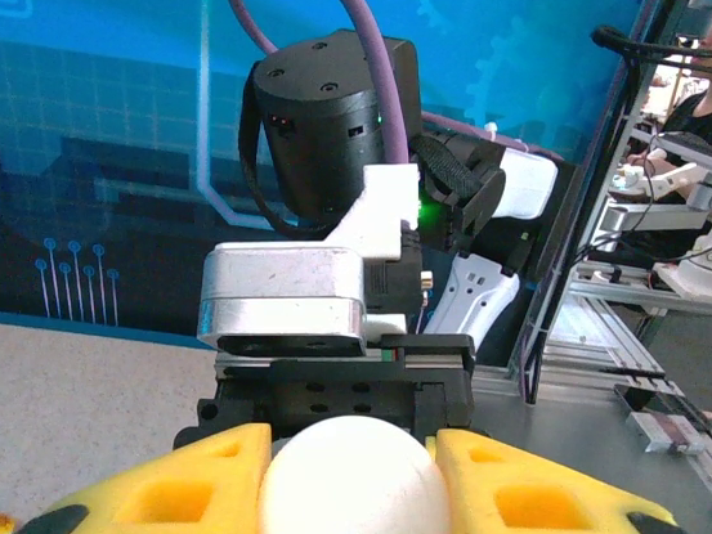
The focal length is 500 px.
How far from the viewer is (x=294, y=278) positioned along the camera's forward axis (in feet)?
0.40

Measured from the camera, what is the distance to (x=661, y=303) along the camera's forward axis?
1.15m

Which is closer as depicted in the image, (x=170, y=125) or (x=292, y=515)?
(x=292, y=515)

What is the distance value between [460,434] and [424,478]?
12 mm

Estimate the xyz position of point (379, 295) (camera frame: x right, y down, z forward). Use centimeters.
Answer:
(0.6, 0.7, 13.0)

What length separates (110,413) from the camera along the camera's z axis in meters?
0.63

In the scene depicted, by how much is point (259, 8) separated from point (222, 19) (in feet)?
0.16

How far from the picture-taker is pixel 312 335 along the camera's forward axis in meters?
0.12

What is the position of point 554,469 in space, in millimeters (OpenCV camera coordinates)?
(29, 30, 74)

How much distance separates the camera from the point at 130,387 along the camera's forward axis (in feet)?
2.21

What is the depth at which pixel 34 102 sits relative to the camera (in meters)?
0.64

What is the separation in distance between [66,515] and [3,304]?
0.90m

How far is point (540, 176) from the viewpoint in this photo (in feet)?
1.40

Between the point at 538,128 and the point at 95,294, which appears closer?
the point at 538,128

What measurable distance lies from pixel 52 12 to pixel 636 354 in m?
1.06

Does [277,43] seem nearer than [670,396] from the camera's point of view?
Yes

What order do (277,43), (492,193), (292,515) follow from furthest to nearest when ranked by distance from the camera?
1. (277,43)
2. (492,193)
3. (292,515)

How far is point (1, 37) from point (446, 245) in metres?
0.65

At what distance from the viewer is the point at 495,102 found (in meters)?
0.65

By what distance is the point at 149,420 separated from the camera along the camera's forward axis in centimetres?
63.1

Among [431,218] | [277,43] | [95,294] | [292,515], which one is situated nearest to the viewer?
[292,515]

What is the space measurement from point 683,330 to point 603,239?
155.6 cm

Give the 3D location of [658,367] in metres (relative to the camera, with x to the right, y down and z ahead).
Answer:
(0.551, 0.183, 0.913)
